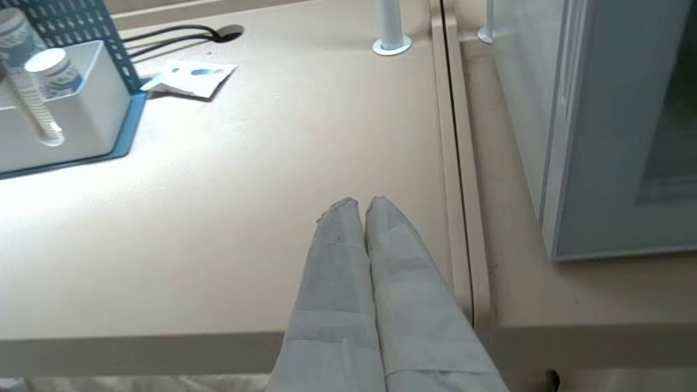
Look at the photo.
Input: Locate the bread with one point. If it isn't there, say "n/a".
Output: n/a
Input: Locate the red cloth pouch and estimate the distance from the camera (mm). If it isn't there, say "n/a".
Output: n/a
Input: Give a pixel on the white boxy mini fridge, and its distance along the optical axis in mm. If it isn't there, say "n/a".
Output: column 536, row 82, 551 mm
